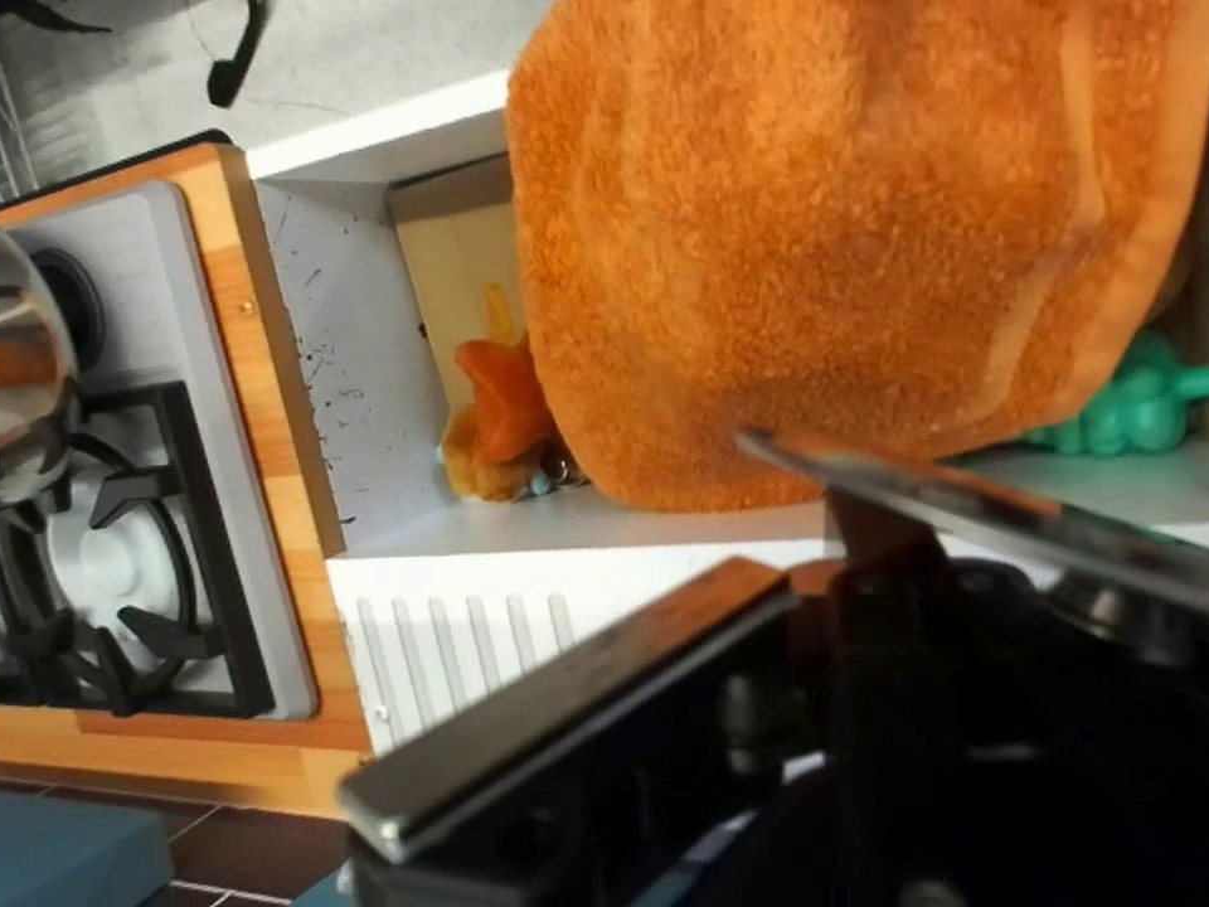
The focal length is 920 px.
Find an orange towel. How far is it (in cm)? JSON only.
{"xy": [851, 190], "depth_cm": 21.7}
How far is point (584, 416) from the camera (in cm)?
32.0
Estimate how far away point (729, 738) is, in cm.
10.6
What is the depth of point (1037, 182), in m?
0.223
